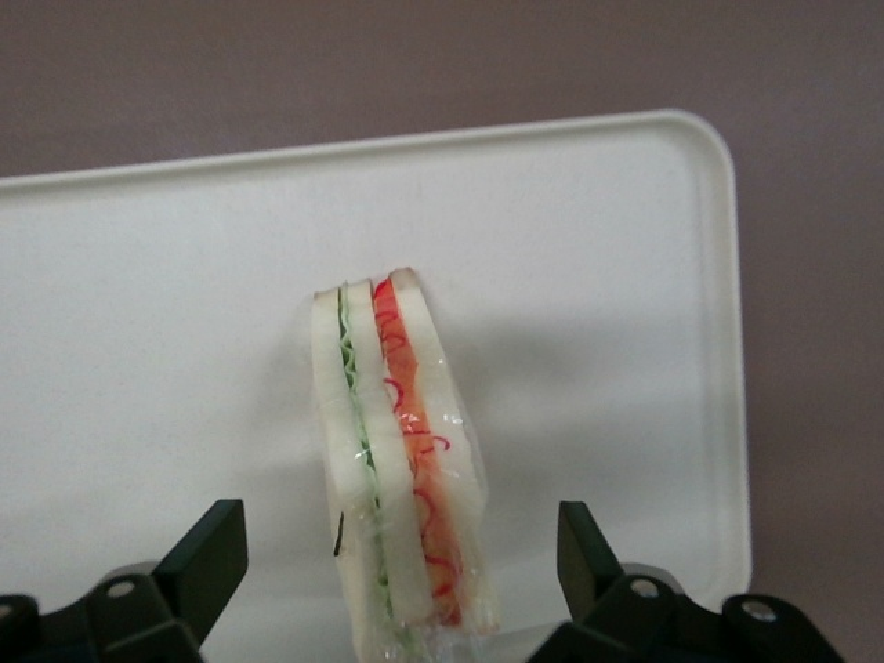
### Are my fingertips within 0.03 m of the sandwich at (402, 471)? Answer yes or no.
yes

